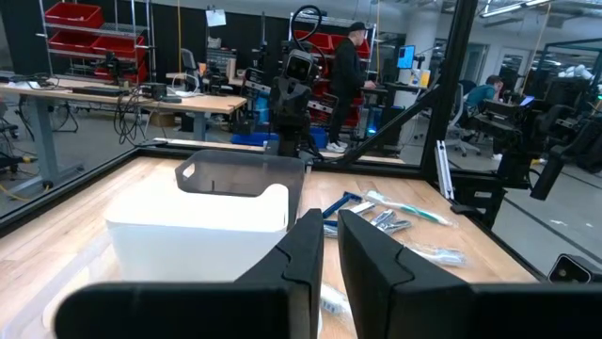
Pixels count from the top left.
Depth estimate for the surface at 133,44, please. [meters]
4.40 m.
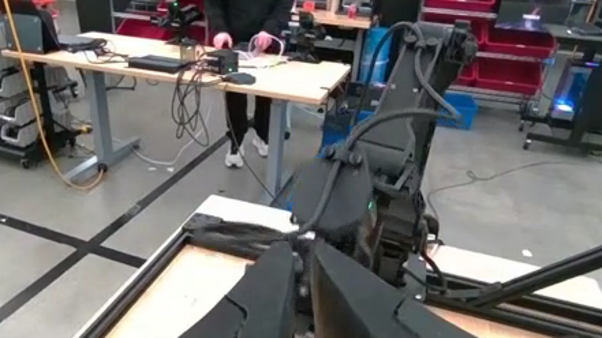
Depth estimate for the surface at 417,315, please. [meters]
0.07 m.
